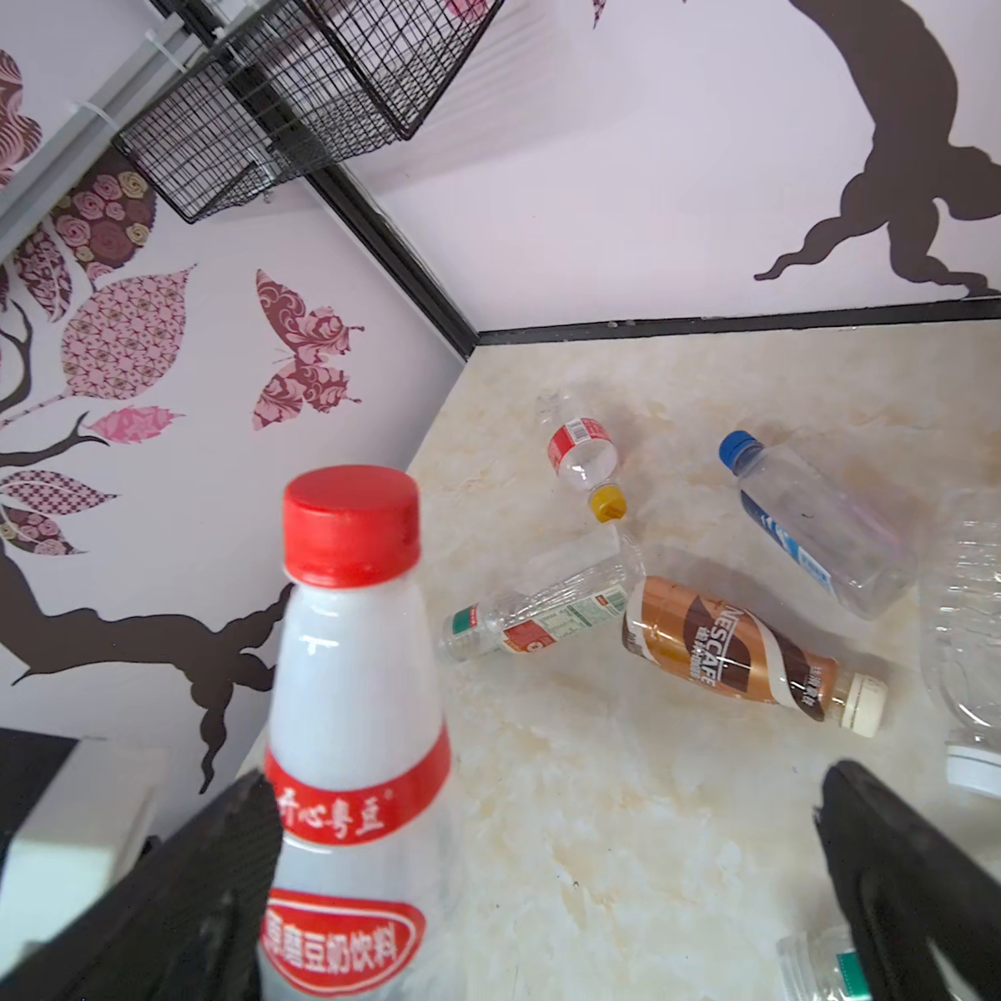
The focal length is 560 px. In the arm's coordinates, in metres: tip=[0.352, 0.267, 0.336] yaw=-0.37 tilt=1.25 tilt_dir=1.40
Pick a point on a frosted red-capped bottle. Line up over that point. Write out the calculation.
Frosted red-capped bottle: at (362, 915)
Going straight down, the gripper lands at: (860, 951)
Gap right in the picture ≈ -0.069 m
Gap up in the picture ≈ -0.010 m (measured in the arm's xy plane; from this camera angle, the point appears above the landing spot)
Picture right, in the arm's axes = (cos(yaw), sin(yaw)) = (cos(-0.37), sin(-0.37)) = (0.932, -0.362)
Picture up, in the arm's axes = (-sin(yaw), cos(yaw)) = (0.362, 0.932)
Move = gap right × picture right + gap up × picture up = -0.069 × (0.932, -0.362) + (-0.010) × (0.362, 0.932) = (-0.068, 0.016) m
Target = tip + move = (0.352, 0.267) + (-0.068, 0.016) = (0.284, 0.283) m
Length of the move = √((-0.068)² + 0.016²) = 0.070 m
Lined up already (within 0.02 m)? 0.070 ≥ 0.02, so no
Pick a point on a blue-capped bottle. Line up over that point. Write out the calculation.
Blue-capped bottle: at (840, 540)
Going straight down, the gripper lands at: (860, 951)
Gap right in the picture ≈ 0.062 m (measured in the arm's xy plane; from this camera angle, the point appears left of the landing spot)
Gap up in the picture ≈ 0.192 m
Picture right, in the arm's axes = (cos(yaw), sin(yaw)) = (cos(-0.37), sin(-0.37)) = (0.932, -0.362)
Picture up, in the arm's axes = (-sin(yaw), cos(yaw)) = (0.362, 0.932)
Move = gap right × picture right + gap up × picture up = 0.062 × (0.932, -0.362) + 0.192 × (0.362, 0.932) = (0.127, 0.157) m
Target = tip + move = (0.352, 0.267) + (0.127, 0.157) = (0.479, 0.424) m
Length of the move = √(0.127² + 0.157²) = 0.202 m
Lined up already (within 0.02 m)? 0.202 ≥ 0.02, so no
